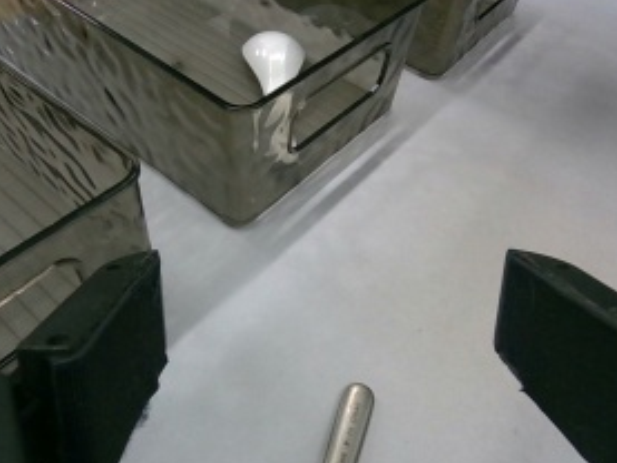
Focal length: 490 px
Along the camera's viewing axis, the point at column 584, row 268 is 259 millimeters out.
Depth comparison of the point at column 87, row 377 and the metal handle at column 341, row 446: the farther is the metal handle at column 341, row 446.
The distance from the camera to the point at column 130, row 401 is 80 millimeters.
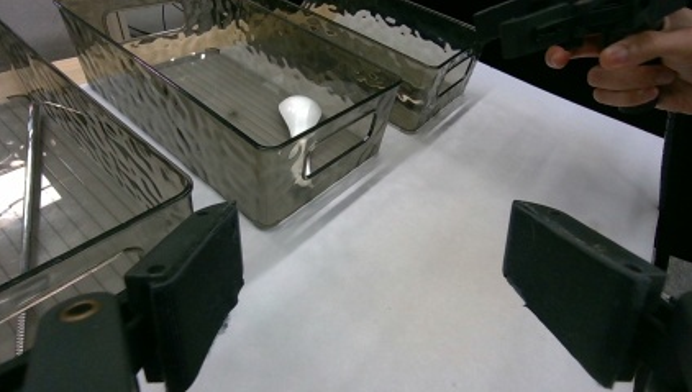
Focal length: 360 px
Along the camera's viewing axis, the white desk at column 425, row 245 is 275 millimeters out.
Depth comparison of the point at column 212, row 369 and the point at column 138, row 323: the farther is the point at column 212, row 369.
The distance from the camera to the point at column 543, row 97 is 500 millimeters.
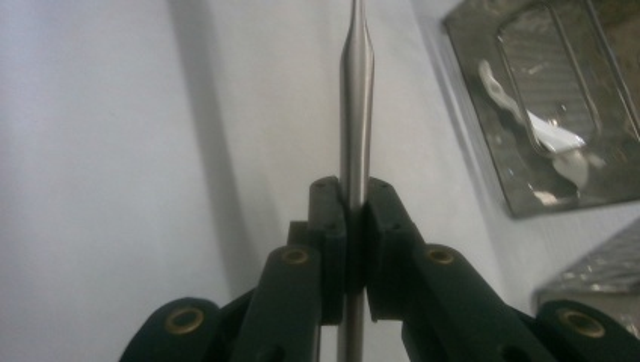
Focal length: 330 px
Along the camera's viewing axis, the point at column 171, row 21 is 134 millimeters out.
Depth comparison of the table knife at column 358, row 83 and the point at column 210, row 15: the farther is the point at column 210, row 15.
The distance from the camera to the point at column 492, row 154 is 212 millimeters.
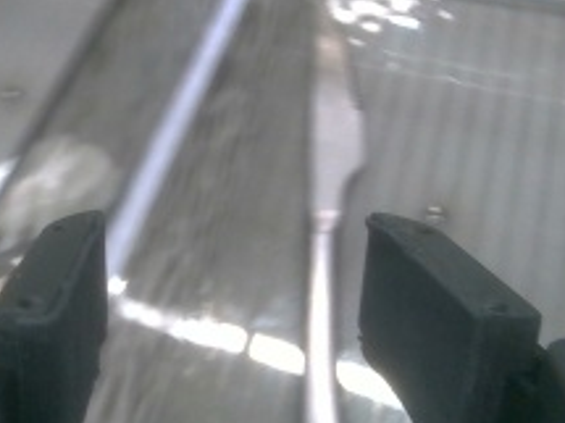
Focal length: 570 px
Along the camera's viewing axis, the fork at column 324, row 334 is 206 millimeters out.
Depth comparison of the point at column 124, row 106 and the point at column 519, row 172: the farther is the point at column 519, row 172.
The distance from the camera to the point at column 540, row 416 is 73 millimeters.
